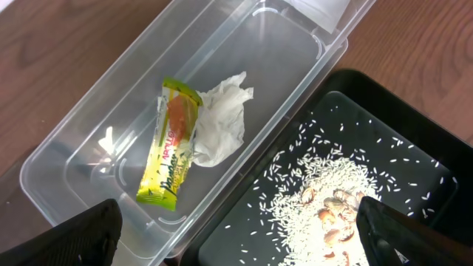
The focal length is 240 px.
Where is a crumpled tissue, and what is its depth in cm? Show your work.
Pixel: (222, 125)
Opposite edges: (218, 163), (228, 78)
Size in the image = √((228 - 218)² + (163 - 78)²) = 86 px
Real size ≈ 9.3 cm
Distance = focal length × real size / size in the image = 240 × 9.3 / 86 = 26.0 cm
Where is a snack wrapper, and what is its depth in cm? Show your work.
Pixel: (174, 151)
Opposite edges: (157, 205), (185, 85)
Size in the image = √((185 - 157)² + (205 - 85)²) = 123 px
Real size ≈ 12.6 cm
Distance = focal length × real size / size in the image = 240 × 12.6 / 123 = 24.6 cm
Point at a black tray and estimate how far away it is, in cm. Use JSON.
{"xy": [244, 229], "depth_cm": 25.8}
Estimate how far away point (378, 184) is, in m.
0.257
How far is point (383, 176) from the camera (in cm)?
25.8
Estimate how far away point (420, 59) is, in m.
0.284
